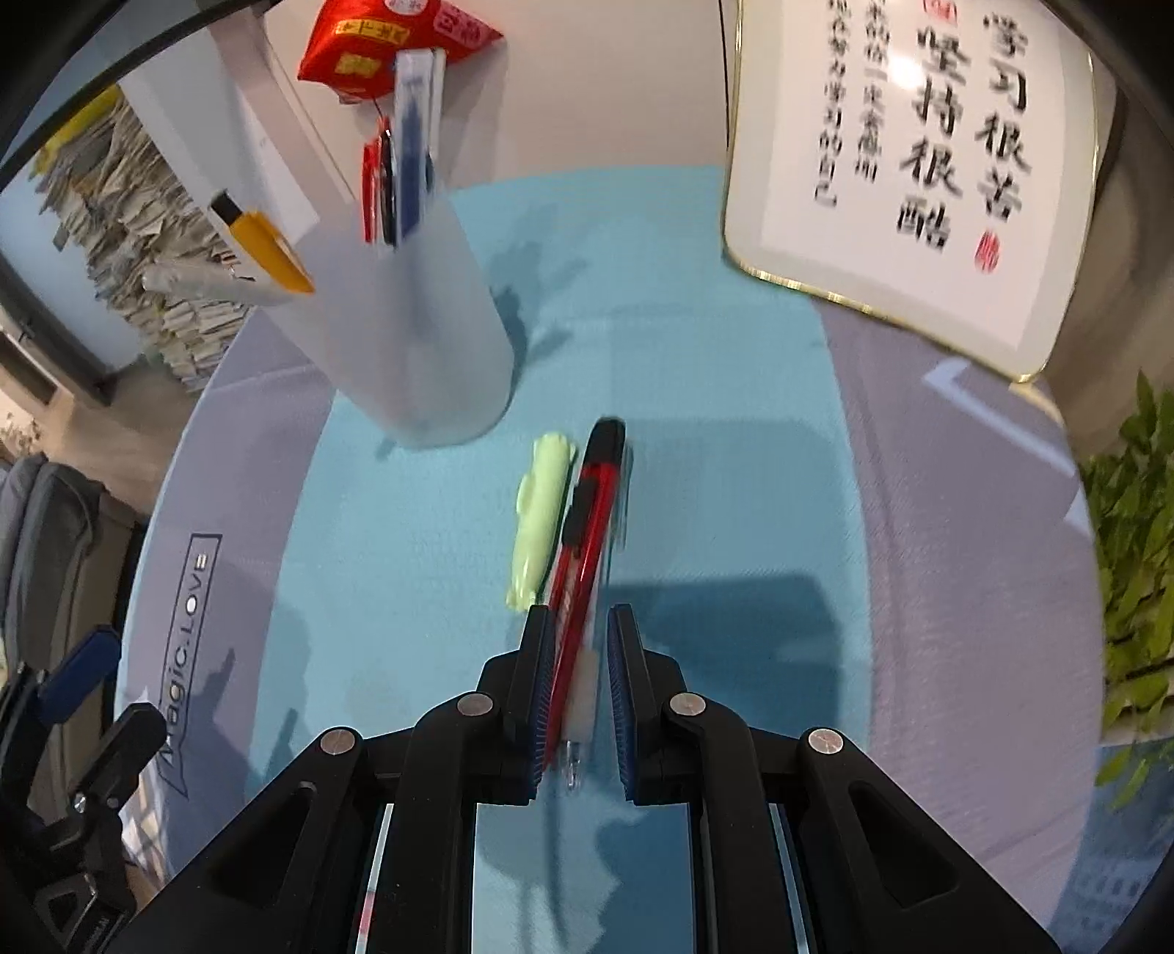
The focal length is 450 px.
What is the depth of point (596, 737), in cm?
13.4
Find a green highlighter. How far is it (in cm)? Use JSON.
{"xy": [540, 514], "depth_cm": 15.9}
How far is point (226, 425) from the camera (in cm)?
23.7
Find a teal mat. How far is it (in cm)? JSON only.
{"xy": [412, 558], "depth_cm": 17.3}
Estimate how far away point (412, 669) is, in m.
0.15
